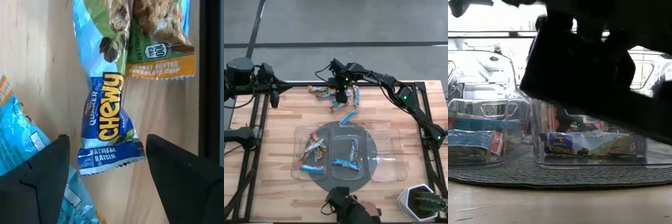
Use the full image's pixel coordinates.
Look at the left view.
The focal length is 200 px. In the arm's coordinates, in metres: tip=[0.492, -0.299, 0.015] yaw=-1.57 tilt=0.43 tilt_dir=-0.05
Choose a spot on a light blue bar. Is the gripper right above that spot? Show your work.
Light blue bar: pixel (14, 143)
Going straight down, the gripper lands at: (112, 144)
Error right in the image ≈ -0.050 m
Error up in the image ≈ 0.001 m
Image right, in the arm's axes = (cos(yaw), sin(yaw)) = (cos(-1.57), sin(-1.57)) = (0.001, -1.000)
Image up, in the arm's axes = (-sin(yaw), cos(yaw)) = (1.000, 0.001)
Move = error right × image right + error up × image up = -0.050 × (0.001, -1.000) + 0.001 × (1.000, 0.001) = (0.001, 0.050) m
New position = tip + move = (0.492, -0.299) + (0.001, 0.050) = (0.493, -0.249) m
Length of the move = √(0.001² + 0.050²) = 0.050 m
Lined up (within 0.02 m)? 0.050 ≥ 0.02, so no
